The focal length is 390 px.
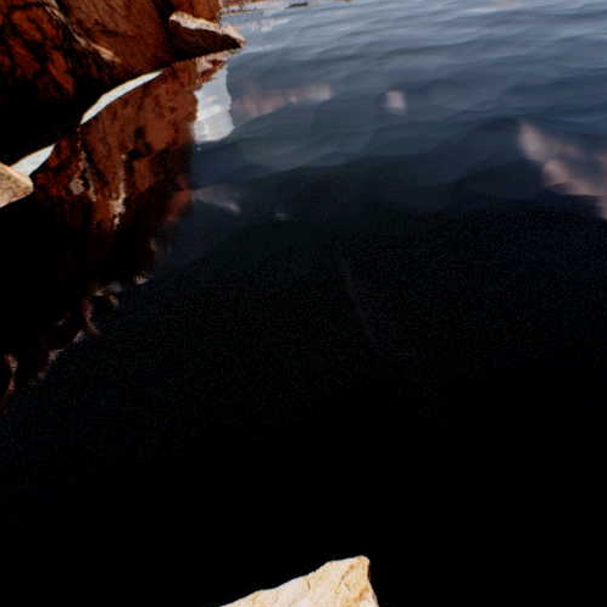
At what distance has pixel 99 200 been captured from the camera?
1499 cm

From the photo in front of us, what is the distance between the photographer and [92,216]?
559 inches

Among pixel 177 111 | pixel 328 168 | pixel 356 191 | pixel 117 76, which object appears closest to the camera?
pixel 356 191

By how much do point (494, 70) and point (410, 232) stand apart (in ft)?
51.6

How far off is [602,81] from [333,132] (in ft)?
43.7

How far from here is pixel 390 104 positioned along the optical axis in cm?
1857

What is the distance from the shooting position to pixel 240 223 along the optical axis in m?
12.7

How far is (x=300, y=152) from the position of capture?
15.8m

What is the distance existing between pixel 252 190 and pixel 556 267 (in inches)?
390

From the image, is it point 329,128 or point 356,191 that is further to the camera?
point 329,128

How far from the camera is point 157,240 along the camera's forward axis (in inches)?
497

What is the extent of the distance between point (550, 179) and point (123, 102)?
77.3 feet

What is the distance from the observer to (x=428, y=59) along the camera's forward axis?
75.7ft

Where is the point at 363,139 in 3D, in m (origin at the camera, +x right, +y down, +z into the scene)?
(2.56, -7.02, 16.07)

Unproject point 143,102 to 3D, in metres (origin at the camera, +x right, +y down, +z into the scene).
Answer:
(-9.66, -12.19, 22.97)

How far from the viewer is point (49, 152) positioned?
18927 mm

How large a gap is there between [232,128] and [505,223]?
530 inches

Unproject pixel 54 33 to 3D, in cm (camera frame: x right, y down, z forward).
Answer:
(-1382, -1507, 2098)

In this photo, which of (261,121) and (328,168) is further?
(261,121)

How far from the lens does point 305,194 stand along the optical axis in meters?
13.5

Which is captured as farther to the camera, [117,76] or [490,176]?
[117,76]

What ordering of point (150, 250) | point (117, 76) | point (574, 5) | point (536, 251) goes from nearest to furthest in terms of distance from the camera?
point (536, 251) → point (150, 250) → point (117, 76) → point (574, 5)

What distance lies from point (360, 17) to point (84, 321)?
37.2 m
